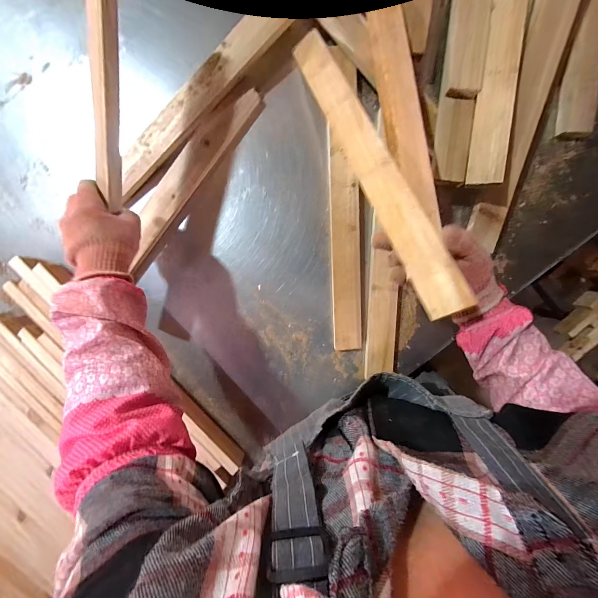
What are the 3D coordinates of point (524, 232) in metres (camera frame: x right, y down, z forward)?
(0.414, -0.122, 0.522)

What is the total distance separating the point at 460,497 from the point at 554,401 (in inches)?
9.40

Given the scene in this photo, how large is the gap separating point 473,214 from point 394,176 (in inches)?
9.03

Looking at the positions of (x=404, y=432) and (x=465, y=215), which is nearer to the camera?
(x=404, y=432)

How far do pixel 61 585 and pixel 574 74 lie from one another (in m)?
0.895

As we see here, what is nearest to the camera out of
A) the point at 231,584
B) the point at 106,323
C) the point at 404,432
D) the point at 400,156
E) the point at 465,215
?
the point at 231,584

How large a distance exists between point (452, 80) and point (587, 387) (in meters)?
0.463

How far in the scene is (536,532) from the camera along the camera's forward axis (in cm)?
13.3

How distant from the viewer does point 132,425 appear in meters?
0.258

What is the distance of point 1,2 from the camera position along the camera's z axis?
475 mm

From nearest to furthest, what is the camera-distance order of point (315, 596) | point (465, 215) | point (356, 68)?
point (315, 596)
point (356, 68)
point (465, 215)

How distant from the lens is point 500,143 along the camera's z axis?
0.429 m

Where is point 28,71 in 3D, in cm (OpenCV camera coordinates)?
(-46.3, -39.1, 48.8)

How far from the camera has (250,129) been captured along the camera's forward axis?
0.511 metres

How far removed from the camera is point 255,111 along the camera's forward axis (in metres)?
0.502

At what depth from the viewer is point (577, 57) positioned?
1.579 feet

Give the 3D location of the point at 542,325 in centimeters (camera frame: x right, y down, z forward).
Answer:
(73.9, 8.0, 86.2)

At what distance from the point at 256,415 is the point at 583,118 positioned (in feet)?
2.549

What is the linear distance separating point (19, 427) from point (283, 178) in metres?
0.680

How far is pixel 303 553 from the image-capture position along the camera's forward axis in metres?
0.164

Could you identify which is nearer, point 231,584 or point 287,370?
point 231,584

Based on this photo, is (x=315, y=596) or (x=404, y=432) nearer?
(x=315, y=596)

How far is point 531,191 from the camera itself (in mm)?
521
